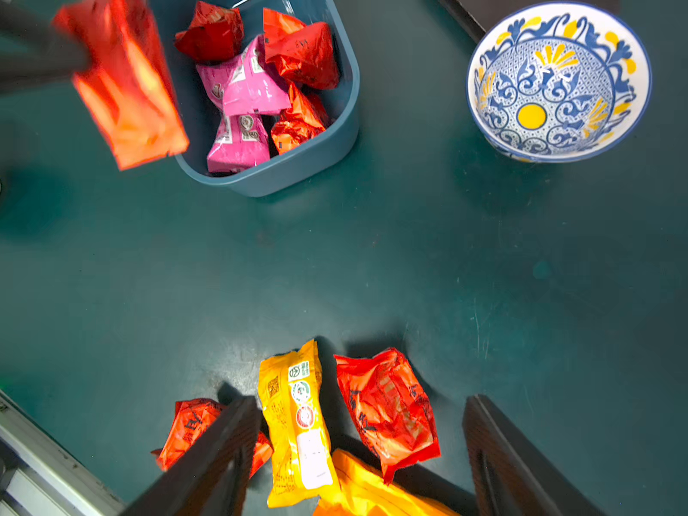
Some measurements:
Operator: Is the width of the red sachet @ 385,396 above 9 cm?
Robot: no
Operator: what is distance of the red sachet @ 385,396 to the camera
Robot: Estimated at 22.5 cm.
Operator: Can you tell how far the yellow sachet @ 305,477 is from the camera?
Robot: 21.8 cm.
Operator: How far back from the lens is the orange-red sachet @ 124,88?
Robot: Roughly 18.1 cm.
